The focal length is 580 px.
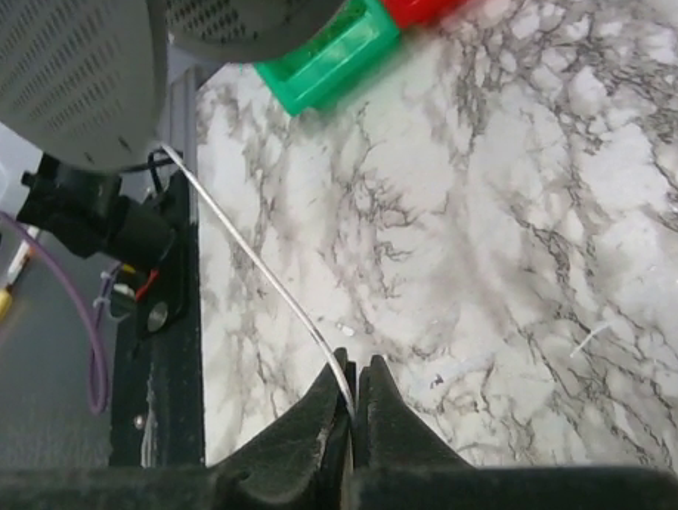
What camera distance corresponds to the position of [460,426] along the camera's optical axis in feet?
1.04

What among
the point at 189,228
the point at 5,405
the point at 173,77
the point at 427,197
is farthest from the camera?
the point at 173,77

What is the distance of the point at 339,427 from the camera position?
9.5cm

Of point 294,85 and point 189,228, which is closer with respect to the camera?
point 294,85

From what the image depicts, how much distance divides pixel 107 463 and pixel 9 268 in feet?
1.60

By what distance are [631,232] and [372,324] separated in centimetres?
17.5

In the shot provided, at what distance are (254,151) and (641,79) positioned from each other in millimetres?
373

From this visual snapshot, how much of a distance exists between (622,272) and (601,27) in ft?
0.59

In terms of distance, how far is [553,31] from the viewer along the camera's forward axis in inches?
15.86

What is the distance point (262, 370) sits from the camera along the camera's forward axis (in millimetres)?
451

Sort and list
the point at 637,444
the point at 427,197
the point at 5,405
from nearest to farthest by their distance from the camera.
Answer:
1. the point at 637,444
2. the point at 427,197
3. the point at 5,405

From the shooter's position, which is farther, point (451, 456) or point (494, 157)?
point (494, 157)

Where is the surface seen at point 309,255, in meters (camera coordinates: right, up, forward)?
(-0.023, -0.001, 0.472)

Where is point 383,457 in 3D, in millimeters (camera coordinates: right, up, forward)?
(6, -29, 80)

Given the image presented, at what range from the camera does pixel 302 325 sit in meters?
0.44

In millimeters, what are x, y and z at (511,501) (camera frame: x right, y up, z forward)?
(10, -14, 31)

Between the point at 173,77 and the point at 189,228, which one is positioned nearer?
the point at 189,228

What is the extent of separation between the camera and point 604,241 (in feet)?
1.01

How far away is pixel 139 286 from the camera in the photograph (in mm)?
617

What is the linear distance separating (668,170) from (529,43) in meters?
0.16

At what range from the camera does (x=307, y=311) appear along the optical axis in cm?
44.5

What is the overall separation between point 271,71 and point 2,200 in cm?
24.7

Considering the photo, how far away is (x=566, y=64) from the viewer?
1.251 feet
